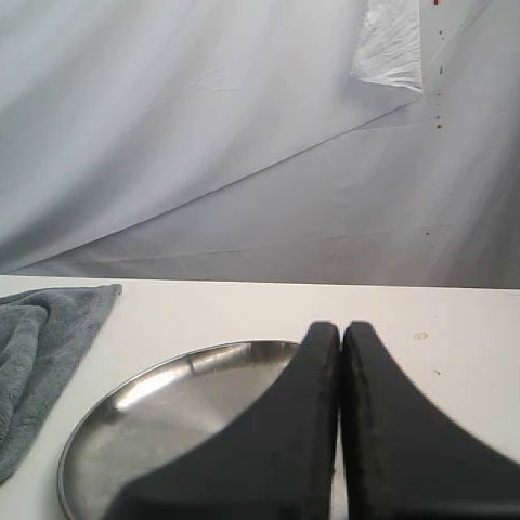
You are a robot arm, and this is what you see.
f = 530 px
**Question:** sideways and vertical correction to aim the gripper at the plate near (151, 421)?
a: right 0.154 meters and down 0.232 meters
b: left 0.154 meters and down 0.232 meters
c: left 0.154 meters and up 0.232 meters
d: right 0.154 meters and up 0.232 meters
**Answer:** b

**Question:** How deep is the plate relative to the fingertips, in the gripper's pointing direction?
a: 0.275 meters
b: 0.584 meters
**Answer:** a

